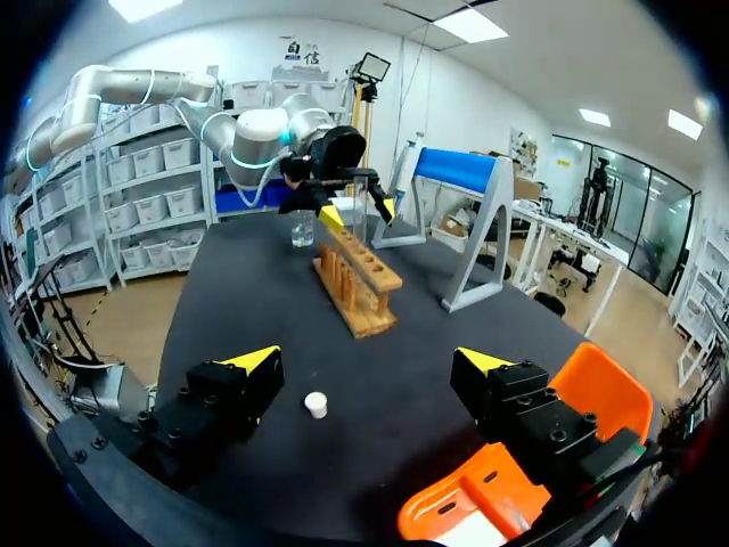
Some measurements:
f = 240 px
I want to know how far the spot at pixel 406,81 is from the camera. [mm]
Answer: 2257 mm.
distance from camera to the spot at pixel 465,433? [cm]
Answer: 19.9 cm.
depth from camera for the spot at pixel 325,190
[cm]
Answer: 37.9 cm.
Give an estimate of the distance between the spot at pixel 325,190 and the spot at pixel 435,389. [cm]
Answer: 33.7 cm.
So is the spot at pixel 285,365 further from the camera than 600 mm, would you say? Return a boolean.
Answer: False
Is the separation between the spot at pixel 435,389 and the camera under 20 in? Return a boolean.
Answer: True
